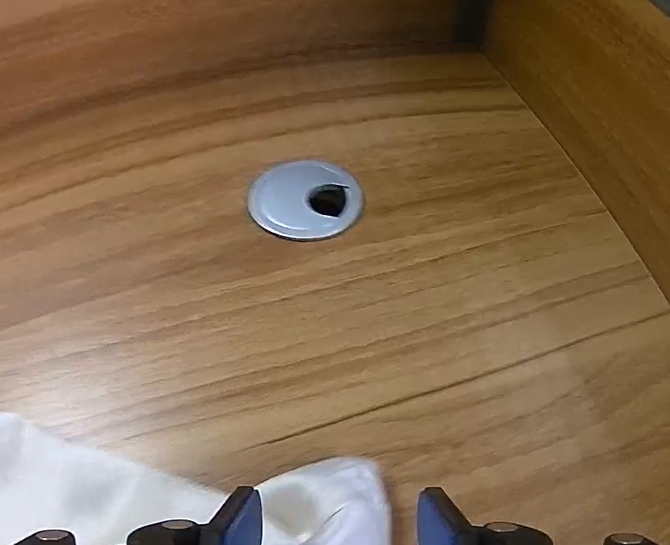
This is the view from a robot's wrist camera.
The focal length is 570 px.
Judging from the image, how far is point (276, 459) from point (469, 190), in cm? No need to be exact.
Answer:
19 centimetres.
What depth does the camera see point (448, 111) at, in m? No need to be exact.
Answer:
0.37 metres.
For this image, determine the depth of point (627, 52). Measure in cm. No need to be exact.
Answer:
28 centimetres.
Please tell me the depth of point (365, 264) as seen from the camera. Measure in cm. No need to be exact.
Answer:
28 centimetres.
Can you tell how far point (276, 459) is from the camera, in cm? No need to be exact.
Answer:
22 centimetres.
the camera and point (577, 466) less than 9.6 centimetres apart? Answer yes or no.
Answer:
No.
